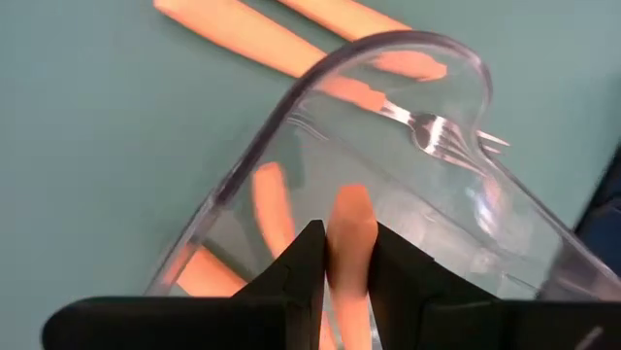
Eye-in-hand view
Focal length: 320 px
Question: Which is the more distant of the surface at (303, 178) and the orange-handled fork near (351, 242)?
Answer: the surface at (303, 178)

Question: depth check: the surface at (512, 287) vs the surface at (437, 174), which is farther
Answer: the surface at (512, 287)

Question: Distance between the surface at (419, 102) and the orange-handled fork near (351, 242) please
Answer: around 12.0 cm

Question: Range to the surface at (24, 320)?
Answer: around 13.2 cm

